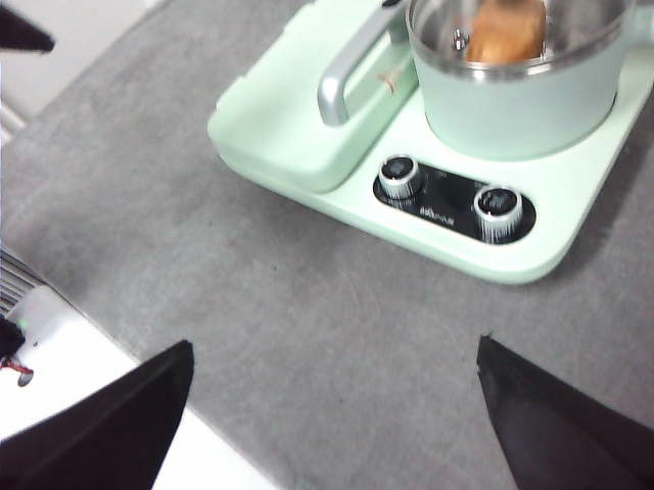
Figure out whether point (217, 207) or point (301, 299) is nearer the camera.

point (301, 299)

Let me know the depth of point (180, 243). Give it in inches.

20.1

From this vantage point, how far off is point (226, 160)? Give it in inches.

18.7

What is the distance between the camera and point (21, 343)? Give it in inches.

19.6

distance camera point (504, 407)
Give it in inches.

4.2

